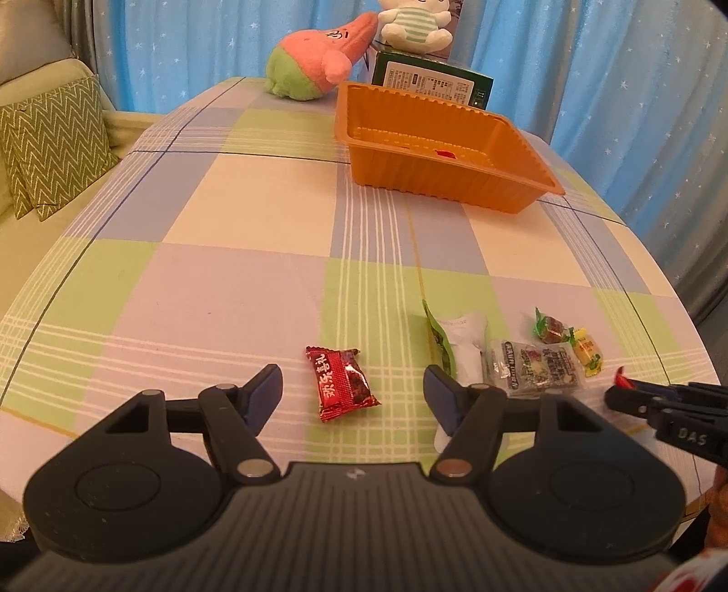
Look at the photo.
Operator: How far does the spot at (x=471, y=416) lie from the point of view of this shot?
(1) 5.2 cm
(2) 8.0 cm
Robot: 2
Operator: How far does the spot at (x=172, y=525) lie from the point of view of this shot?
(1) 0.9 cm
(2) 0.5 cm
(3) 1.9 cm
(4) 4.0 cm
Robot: 4
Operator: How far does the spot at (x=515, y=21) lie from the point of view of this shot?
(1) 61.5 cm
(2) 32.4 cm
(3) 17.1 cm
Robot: 1
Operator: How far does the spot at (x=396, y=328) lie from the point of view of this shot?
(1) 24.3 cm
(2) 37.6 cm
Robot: 1
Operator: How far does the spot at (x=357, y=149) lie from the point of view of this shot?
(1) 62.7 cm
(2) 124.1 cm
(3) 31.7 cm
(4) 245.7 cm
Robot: 3
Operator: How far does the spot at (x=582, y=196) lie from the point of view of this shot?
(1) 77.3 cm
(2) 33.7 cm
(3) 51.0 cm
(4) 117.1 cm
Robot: 3
